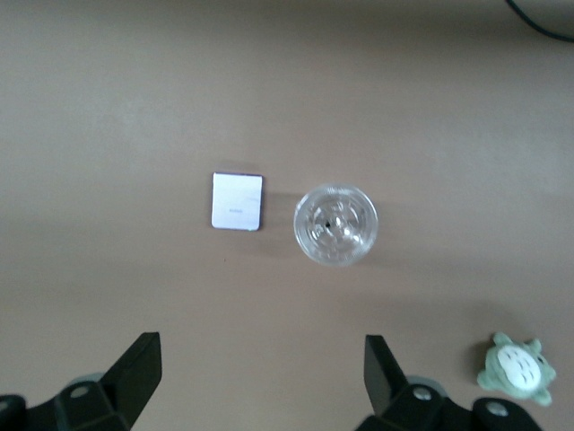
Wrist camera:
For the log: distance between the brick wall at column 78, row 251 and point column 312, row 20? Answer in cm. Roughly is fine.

No brick wall in view.

camera to the grey-green plush toy distance pls
Answer in cm. Roughly is fine.

51

What's the depth to point column 224, row 289? Answer in cm. Roughly is fine.

57

